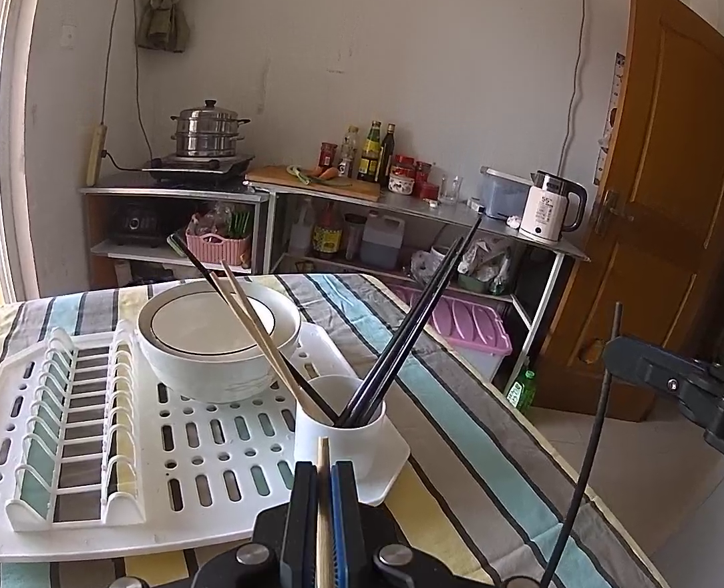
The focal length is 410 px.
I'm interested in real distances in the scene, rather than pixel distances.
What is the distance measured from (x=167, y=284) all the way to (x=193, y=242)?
85.4 centimetres

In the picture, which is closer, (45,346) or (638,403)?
(45,346)

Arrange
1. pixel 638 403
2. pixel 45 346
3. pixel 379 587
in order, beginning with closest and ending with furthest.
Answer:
pixel 379 587 < pixel 45 346 < pixel 638 403

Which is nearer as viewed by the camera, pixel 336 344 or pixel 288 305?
pixel 288 305

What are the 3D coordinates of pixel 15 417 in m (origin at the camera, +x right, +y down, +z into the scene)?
(-0.325, 0.100, 0.270)

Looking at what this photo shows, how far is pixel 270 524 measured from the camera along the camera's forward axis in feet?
0.275

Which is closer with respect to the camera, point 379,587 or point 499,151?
point 379,587

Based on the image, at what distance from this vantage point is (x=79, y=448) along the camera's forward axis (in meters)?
0.268

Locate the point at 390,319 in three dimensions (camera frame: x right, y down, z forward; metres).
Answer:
(0.041, 0.036, 0.596)

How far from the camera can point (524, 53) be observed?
56.74 inches

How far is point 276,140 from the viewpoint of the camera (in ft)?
5.410

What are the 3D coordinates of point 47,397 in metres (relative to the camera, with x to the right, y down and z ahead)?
(-0.307, 0.088, 0.305)

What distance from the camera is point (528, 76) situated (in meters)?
1.481

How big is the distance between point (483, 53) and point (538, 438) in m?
1.616

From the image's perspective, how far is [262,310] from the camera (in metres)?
0.396

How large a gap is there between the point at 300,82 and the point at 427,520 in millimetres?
1695

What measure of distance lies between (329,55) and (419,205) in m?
0.767

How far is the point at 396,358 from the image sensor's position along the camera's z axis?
313 mm

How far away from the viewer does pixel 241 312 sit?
0.904ft

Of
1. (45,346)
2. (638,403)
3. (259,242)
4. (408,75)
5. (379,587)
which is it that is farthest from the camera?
(638,403)

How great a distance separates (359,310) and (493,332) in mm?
1044

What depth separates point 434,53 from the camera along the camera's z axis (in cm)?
148.4

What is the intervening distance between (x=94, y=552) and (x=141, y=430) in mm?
132
